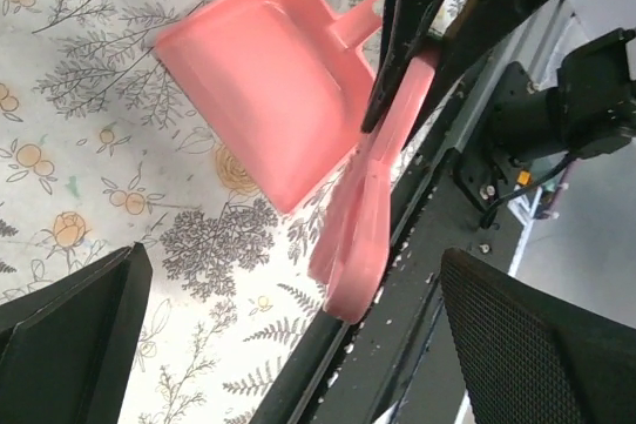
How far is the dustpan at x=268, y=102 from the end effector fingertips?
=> Looks like 23 centimeters.
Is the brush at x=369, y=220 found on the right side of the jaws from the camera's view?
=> yes
